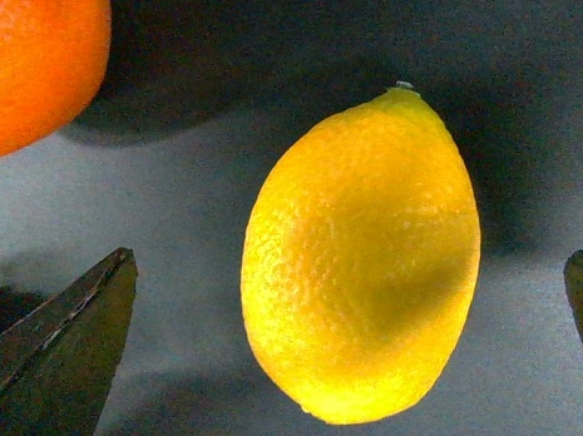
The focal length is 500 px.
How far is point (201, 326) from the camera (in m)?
0.18
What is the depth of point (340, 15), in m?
0.16
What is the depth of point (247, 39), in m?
0.17
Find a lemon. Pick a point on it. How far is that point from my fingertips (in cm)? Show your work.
Where the fingertips would meet: pixel (345, 268), depth ~ 10.0 cm
Lemon: pixel (360, 259), depth ~ 10.6 cm
Forward = object depth - fingertip depth = 10.6 - 10.0 = 0.6 cm
Right of the fingertips ~ 0.4 cm
Down from the fingertips ~ -0.1 cm
Total distance = sqrt(forward**2 + right**2 + down**2) = sqrt(0.6**2 + 0.4**2 + (-0.1)**2) = 0.7 cm
